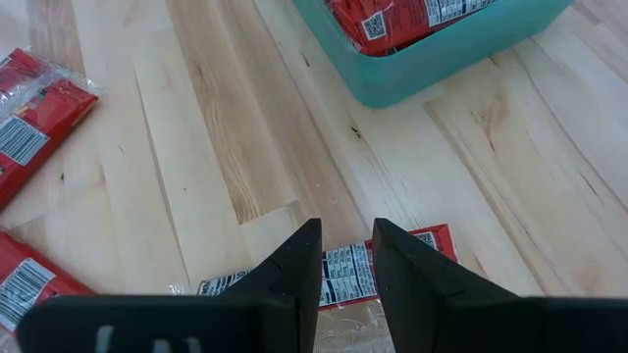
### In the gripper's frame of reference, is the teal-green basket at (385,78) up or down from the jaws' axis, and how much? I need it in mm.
Shift 45 millimetres up.

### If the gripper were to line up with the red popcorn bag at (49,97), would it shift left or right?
Left, no doubt.

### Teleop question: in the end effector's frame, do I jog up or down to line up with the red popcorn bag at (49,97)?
The gripper should go up.

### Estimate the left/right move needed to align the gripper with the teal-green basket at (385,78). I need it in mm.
Estimate: 29 millimetres to the right.

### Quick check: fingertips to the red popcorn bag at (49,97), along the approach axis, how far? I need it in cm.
Approximately 17.2 centimetres.

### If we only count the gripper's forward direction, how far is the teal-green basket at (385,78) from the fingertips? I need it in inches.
Looks like 4.2 inches.

